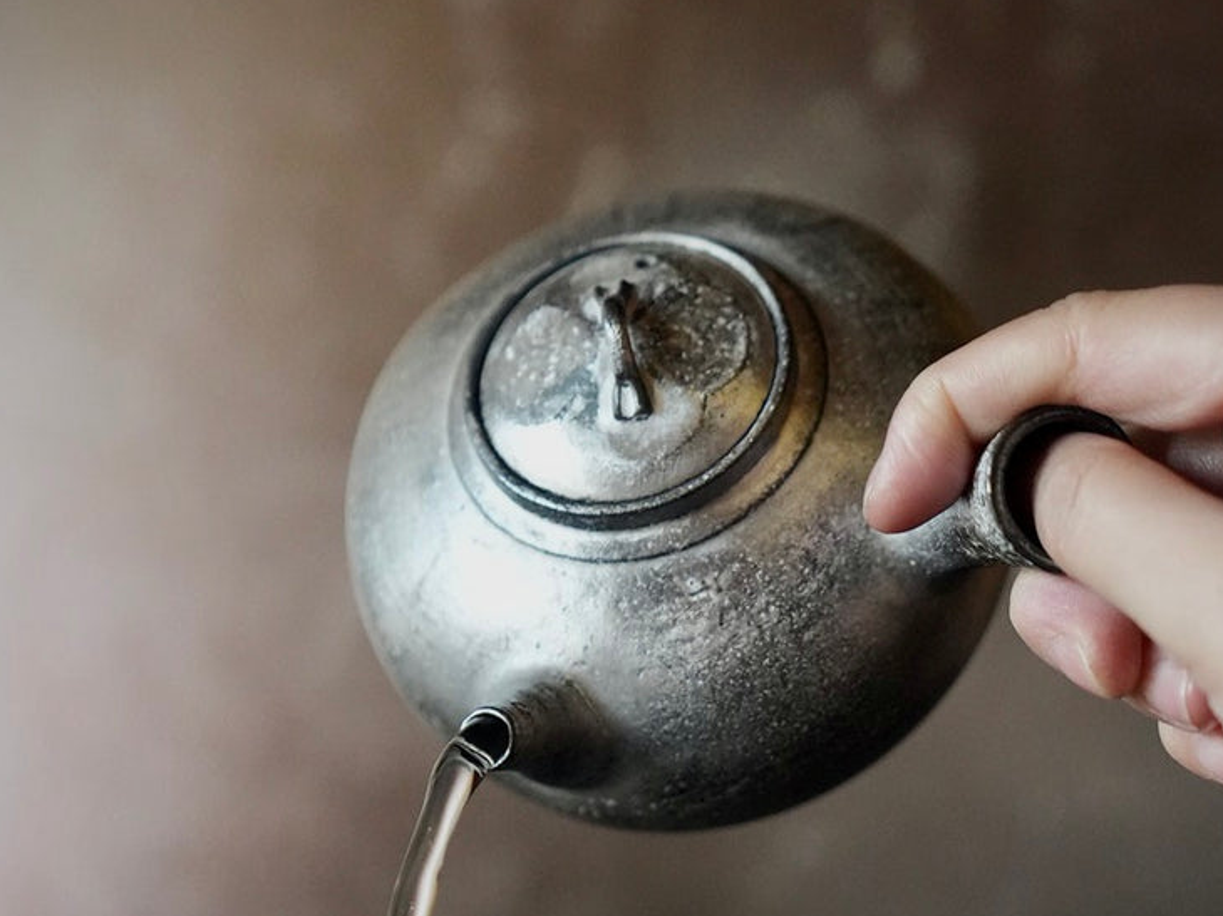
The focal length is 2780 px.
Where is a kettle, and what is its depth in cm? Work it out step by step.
Pixel: (672, 509)
Edge pixels: (361, 596), (1111, 422)
Size in the image = sqrt((1111 - 361)^2 + (596 - 422)^2) = 770 px
Physical size ≈ 13.0 cm
Distance = focal length * physical size / size in the image = 2780 * 13.0 / 770 = 46.9 cm
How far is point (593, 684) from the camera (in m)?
0.467
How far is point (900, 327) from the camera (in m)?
0.480
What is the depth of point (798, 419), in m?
0.466
